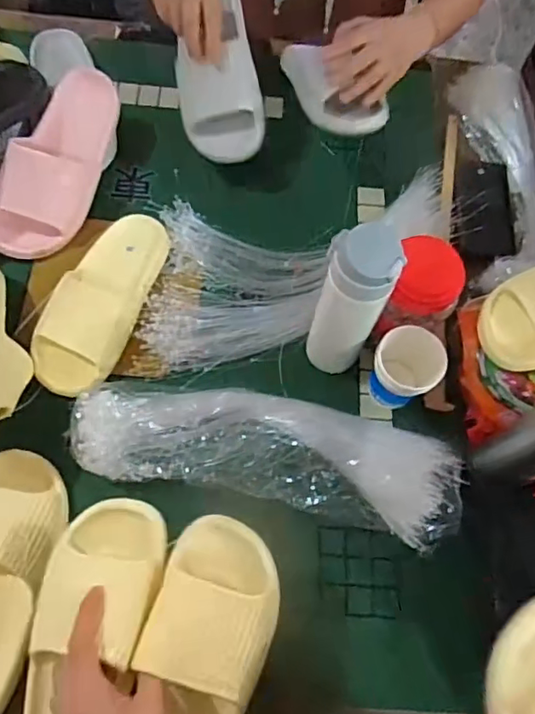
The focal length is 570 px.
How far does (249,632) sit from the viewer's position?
47.1cm

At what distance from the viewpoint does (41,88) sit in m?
0.767

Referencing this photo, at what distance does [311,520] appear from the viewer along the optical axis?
63.1 centimetres

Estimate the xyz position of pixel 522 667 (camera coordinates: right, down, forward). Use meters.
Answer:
(0.167, 0.204, 0.372)

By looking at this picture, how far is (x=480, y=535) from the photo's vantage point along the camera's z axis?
1.951ft

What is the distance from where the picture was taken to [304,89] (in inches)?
29.24

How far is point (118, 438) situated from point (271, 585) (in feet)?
0.746

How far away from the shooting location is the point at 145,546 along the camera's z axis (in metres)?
0.492

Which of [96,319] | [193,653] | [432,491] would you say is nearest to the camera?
[193,653]

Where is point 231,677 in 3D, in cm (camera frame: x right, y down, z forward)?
(-2.9, 25.6, 45.3)

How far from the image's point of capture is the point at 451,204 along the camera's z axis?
0.806 m

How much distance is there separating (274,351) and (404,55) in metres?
0.424

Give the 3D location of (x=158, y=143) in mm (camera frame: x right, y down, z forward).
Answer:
(-149, -290, 770)

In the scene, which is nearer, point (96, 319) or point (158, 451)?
point (158, 451)

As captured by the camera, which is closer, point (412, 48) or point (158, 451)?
point (158, 451)

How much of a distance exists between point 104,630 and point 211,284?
0.423m

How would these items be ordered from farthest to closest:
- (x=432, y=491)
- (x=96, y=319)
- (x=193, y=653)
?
(x=96, y=319), (x=432, y=491), (x=193, y=653)

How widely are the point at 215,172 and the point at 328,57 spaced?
0.202 metres

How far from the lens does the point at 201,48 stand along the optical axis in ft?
2.317

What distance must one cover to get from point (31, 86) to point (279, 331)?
475mm

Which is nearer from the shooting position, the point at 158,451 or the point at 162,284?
the point at 158,451

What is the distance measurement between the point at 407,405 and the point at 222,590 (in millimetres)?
320

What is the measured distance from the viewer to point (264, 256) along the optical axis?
0.749 m
